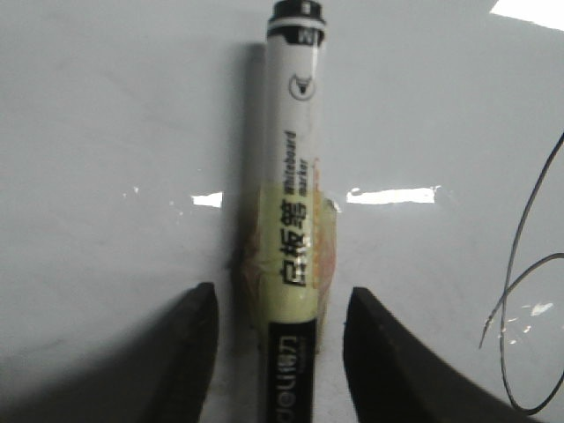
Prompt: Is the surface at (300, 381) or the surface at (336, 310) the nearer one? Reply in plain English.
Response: the surface at (300, 381)

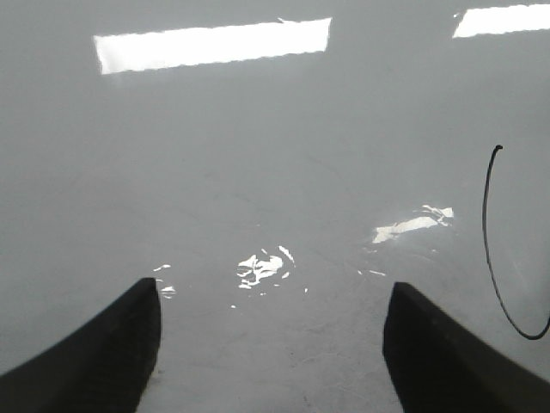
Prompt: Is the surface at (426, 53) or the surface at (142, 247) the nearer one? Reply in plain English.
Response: the surface at (142, 247)

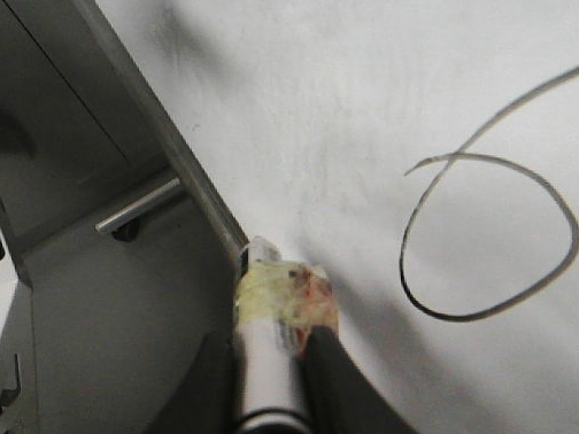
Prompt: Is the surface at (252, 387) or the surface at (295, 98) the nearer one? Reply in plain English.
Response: the surface at (252, 387)

